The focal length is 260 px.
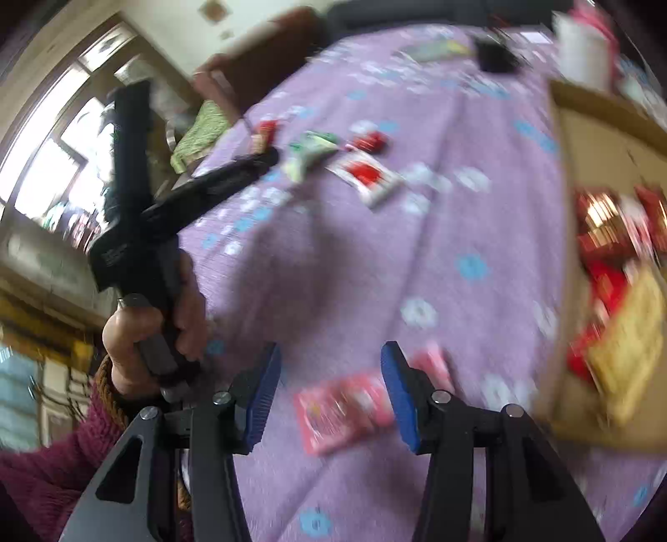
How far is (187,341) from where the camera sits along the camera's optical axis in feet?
0.552

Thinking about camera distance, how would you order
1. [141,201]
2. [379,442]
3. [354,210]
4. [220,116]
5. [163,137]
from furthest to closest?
[163,137], [220,116], [354,210], [379,442], [141,201]

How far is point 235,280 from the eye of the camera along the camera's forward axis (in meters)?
0.242

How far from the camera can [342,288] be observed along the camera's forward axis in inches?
7.32

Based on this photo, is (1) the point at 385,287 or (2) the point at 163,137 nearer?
(1) the point at 385,287

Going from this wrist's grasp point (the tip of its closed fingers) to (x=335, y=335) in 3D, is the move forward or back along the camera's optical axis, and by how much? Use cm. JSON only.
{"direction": "forward", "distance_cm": 4.4}

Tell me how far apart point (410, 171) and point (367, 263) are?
9.3cm

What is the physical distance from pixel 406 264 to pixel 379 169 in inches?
3.75

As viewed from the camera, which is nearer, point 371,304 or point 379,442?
point 379,442

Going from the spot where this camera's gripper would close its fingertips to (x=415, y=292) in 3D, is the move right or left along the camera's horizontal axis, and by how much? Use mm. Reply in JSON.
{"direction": "right", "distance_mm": 53}

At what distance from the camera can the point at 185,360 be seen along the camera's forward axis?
0.561ft

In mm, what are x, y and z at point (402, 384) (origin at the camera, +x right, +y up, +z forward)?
(26, -38, 86)

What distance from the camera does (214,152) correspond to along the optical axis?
0.418 metres

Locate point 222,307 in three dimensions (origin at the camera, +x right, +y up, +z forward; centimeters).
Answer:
(-10.8, -2.6, 23.7)

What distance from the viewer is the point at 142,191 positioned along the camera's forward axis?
10.7 centimetres

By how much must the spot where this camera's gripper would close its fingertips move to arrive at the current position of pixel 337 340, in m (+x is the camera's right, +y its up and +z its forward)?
(0.003, -0.004, 0.041)

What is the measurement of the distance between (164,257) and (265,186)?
181mm

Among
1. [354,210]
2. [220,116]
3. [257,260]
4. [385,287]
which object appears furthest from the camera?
[220,116]

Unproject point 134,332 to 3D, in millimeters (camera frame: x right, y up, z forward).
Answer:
(-130, -34, 130)

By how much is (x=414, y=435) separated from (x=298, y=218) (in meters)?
0.210

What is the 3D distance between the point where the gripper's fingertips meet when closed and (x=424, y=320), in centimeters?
6.1

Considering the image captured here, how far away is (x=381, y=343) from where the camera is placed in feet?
0.513

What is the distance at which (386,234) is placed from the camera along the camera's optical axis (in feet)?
0.613

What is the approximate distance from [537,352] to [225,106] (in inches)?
61.43

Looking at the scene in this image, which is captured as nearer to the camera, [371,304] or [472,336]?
[472,336]

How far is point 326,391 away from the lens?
15.8 centimetres

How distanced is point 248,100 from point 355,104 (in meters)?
1.210
